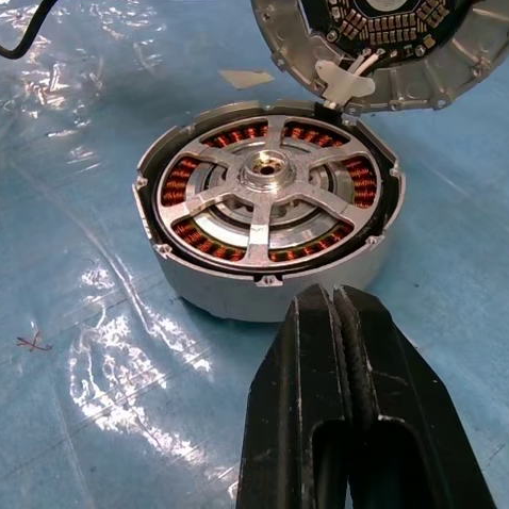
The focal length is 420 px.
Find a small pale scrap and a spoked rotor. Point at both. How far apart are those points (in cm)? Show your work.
Small pale scrap: pixel (247, 78), depth ≈ 25.0 cm
Spoked rotor: pixel (267, 167), depth ≈ 15.3 cm
Difference across the image ≈ 7.7 cm
Depth difference = 25.0 - 15.3 = 9.7 cm
Distance = sqrt(difference across the image^2 + depth difference^2) = sqrt(7.7^2 + 9.7^2) = 12.4 cm
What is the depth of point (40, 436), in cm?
12.5
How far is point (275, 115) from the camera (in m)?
0.169
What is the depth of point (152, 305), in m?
0.153
